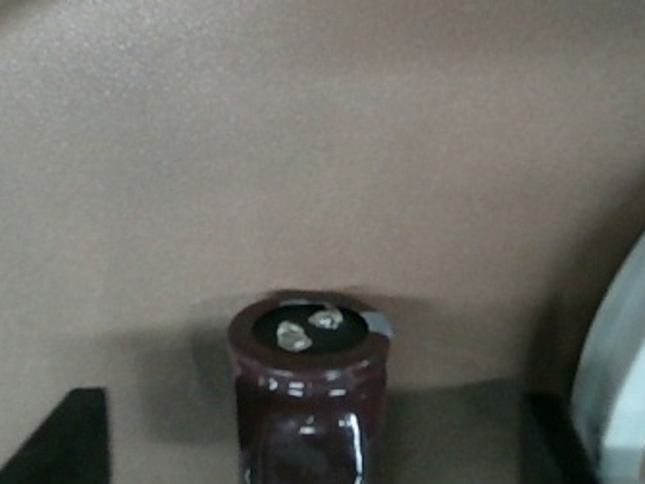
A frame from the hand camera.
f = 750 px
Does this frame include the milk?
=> No.
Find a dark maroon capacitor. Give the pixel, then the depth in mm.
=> column 309, row 456, 128 mm
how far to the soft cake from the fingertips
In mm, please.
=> Not in this picture.
